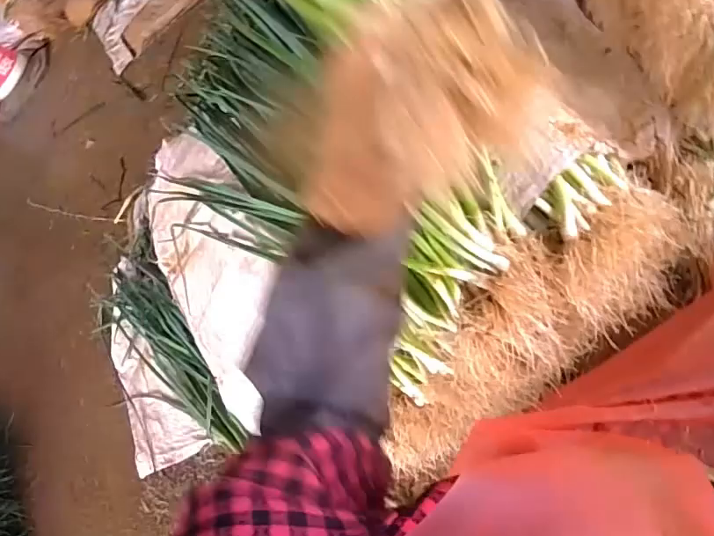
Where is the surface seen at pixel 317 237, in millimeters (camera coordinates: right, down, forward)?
(-24, -19, 333)

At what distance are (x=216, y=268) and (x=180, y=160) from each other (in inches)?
8.44

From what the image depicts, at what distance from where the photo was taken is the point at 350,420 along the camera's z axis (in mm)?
339

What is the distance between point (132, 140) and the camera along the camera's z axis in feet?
5.185

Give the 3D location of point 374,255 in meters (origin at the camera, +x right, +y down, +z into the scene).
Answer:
(0.011, -0.008, 0.325)

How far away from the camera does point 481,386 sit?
52.0 cm

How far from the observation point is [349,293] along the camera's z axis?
32.7 cm

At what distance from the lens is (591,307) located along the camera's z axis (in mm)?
525

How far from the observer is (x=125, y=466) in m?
1.179

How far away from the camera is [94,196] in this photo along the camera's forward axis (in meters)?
1.611

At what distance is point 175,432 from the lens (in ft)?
3.693

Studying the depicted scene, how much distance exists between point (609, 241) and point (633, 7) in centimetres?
24.9

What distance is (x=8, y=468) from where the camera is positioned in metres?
1.409

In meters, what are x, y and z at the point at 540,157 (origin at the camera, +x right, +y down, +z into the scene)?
(0.185, -0.115, 0.520)
